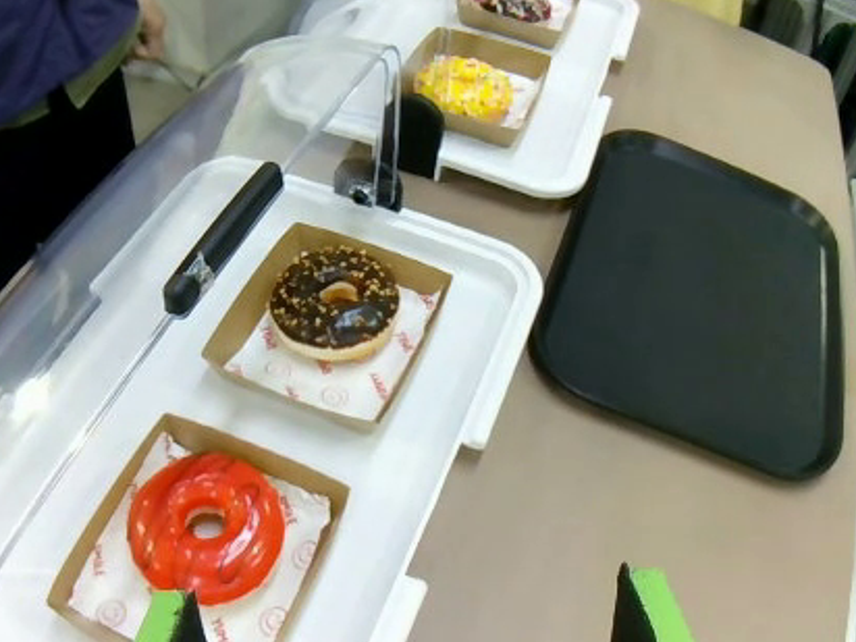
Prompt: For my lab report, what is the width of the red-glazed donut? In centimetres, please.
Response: That'd be about 9.1 centimetres.

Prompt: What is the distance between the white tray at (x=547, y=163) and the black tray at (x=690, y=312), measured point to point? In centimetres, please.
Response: It comes to 19.6 centimetres.

